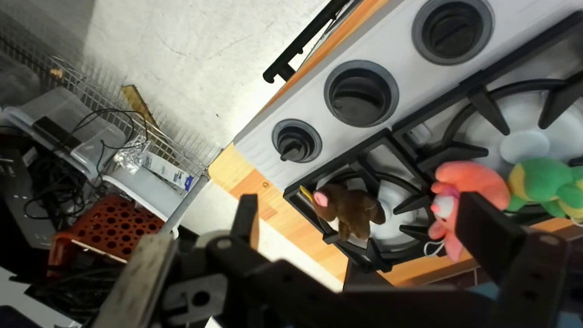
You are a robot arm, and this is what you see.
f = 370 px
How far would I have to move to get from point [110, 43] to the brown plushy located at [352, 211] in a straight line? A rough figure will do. 1.09 m.
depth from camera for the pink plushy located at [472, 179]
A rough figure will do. 0.26 m.
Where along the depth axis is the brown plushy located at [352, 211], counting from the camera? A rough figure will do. 0.31 m.
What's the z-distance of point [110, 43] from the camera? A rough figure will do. 1.12 m.
